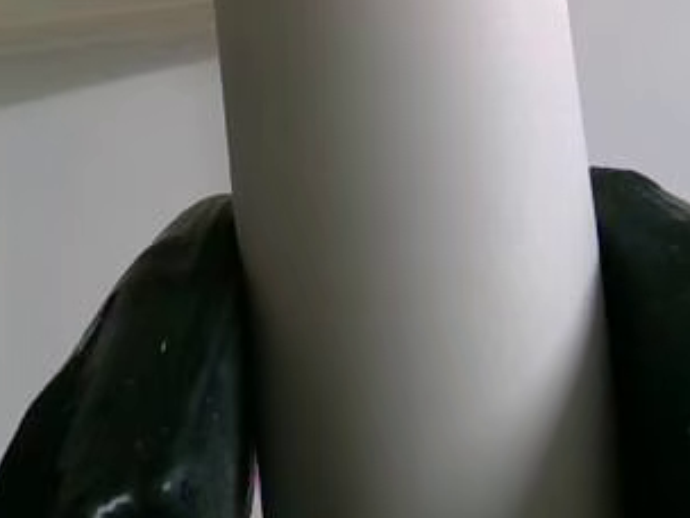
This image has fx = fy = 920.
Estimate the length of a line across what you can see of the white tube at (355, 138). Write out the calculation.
Real size: about 3.0 cm
Endpoints: (232, 150), (578, 117)
Size in pixels = sqrt((578 - 232)^2 + (150 - 117)^2) = 348 px
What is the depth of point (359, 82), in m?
0.072
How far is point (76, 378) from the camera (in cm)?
6.5
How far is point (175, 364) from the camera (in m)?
0.065
